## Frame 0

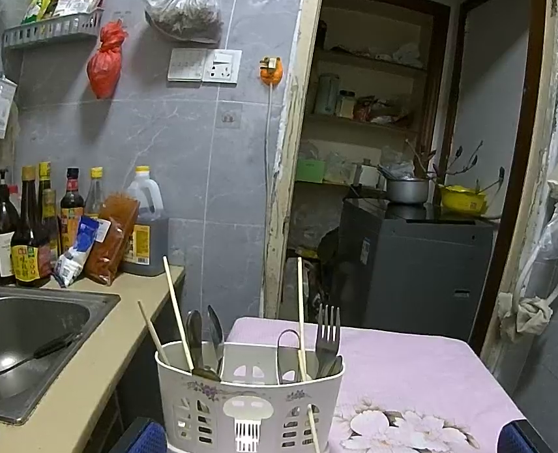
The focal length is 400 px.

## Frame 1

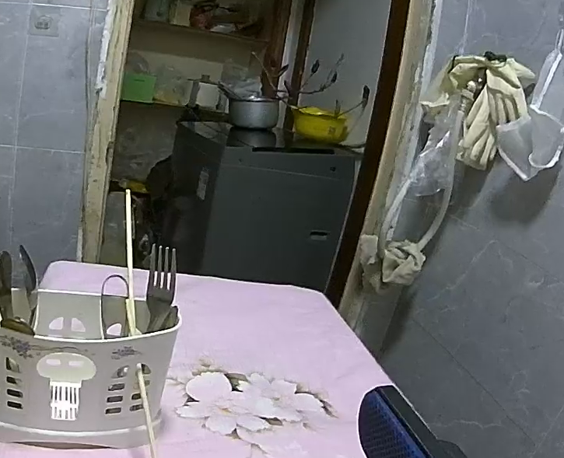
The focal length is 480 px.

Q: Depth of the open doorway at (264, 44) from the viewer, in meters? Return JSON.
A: {"estimate_m": 2.20}
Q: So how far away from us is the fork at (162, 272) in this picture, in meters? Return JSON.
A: {"estimate_m": 0.39}
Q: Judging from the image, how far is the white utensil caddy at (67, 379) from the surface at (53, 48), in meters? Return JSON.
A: {"estimate_m": 0.72}
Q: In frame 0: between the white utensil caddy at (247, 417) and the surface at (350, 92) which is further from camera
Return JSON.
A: {"estimate": "surface at (350, 92)"}
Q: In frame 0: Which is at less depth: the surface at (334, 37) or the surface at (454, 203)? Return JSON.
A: {"estimate": "surface at (454, 203)"}
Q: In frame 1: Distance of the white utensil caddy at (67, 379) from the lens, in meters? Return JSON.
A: {"estimate_m": 0.33}
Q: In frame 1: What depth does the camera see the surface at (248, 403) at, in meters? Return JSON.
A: {"estimate_m": 0.50}
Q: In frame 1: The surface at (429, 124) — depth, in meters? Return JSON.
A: {"estimate_m": 1.11}
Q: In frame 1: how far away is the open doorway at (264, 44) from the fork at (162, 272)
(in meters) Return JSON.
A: {"estimate_m": 2.02}
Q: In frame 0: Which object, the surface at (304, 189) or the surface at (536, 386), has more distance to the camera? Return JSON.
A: {"estimate": "surface at (304, 189)"}
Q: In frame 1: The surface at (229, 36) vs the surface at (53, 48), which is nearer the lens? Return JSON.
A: {"estimate": "surface at (53, 48)"}
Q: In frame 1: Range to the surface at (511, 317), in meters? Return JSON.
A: {"estimate_m": 0.93}
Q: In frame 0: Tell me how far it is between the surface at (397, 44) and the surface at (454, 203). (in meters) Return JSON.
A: {"estimate_m": 1.18}
